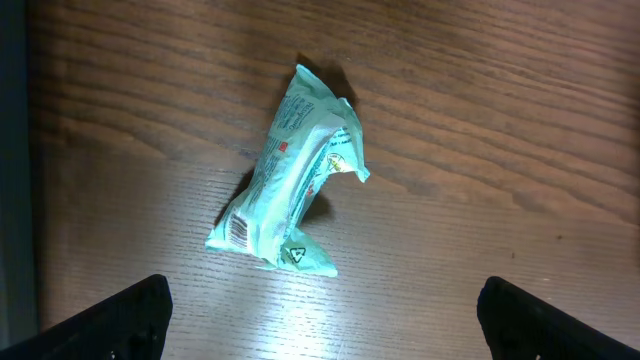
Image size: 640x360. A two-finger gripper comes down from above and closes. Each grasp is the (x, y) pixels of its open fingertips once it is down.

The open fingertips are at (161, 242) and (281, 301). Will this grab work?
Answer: No

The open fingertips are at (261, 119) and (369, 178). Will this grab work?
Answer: Yes

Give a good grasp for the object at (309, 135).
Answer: [[238, 155], [329, 203]]

